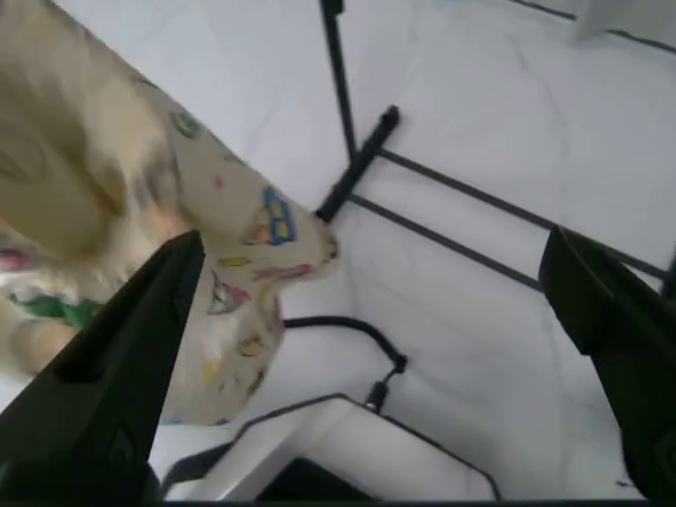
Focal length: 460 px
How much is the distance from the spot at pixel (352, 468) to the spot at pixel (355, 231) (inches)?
21.3 in

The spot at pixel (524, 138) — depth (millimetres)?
1069 mm

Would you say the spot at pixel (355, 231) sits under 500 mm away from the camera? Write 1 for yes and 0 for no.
0

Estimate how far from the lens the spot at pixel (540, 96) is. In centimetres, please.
110.4 cm

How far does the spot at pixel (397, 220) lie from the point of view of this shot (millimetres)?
1037 mm

